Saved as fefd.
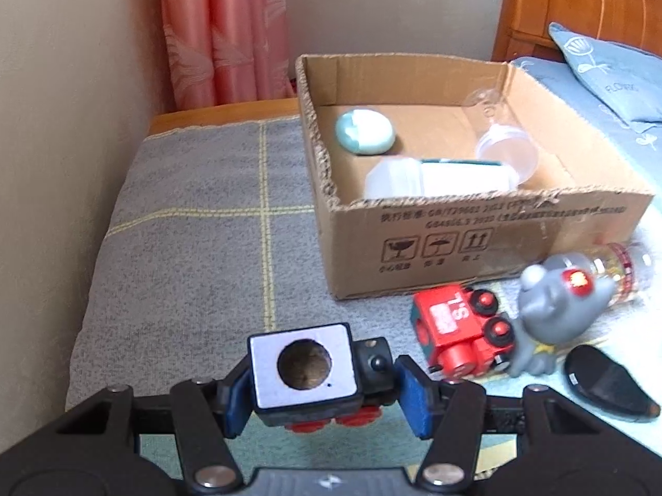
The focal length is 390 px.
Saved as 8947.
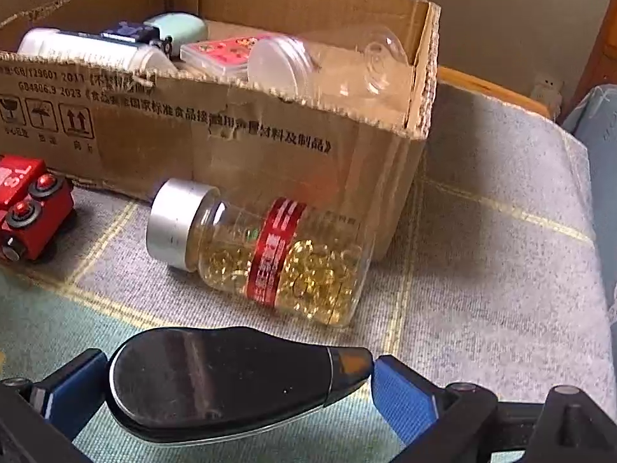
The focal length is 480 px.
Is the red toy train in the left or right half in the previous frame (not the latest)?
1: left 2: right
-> 2
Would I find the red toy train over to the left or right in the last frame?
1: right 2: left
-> 2
